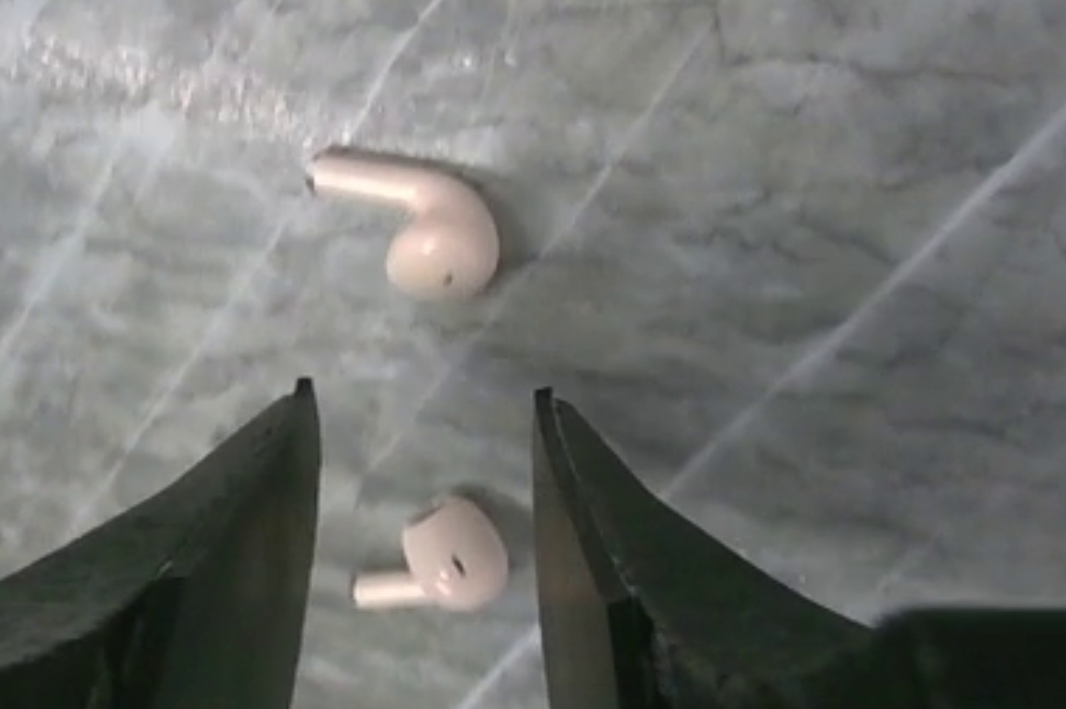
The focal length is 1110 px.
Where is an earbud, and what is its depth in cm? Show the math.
Pixel: (444, 256)
Edges: (365, 156), (479, 290)
Size in pixels = sqrt((479 - 365)^2 + (290 - 156)^2) = 176 px
Physical size ≈ 2.6 cm
Distance from the camera = focal length * physical size / size in pixels = 1110 * 2.6 / 176 = 16.4 cm
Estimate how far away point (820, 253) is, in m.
0.15
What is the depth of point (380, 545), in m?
0.19
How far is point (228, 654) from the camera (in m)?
0.10
